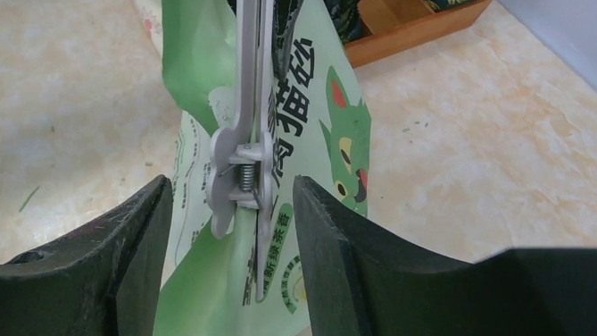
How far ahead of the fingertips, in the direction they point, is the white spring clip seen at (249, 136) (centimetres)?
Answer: 2.5 centimetres
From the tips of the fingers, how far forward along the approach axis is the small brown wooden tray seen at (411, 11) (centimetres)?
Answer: 32.5 centimetres
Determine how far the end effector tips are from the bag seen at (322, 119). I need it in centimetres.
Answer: 11.4 centimetres
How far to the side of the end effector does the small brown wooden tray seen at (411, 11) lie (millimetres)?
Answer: 204 millimetres to the right
